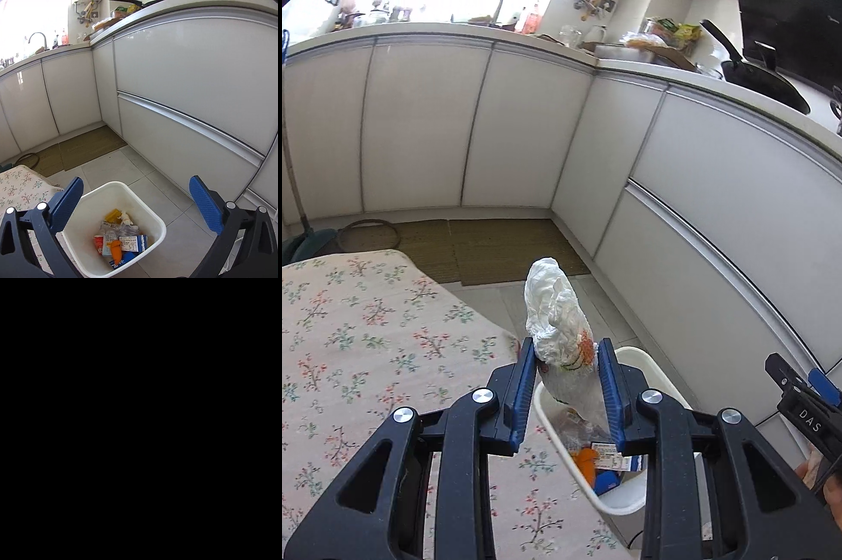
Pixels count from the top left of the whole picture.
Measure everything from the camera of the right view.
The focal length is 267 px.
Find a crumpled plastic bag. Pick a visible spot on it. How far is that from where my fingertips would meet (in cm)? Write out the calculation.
Where the fingertips would meet: pixel (568, 351), depth ~ 13.1 cm
Crumpled plastic bag: pixel (559, 327), depth ~ 11.5 cm
Forward = object depth - fingertip depth = 11.5 - 13.1 = -1.6 cm
Right of the fingertips ~ -0.4 cm
Down from the fingertips ~ -1.5 cm
Straight-line distance = sqrt(forward**2 + right**2 + down**2) = sqrt((-1.6)**2 + (-0.4)**2 + (-1.5)**2) = 2.2 cm
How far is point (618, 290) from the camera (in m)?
0.83
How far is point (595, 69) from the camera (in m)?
0.76
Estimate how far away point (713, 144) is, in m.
0.48
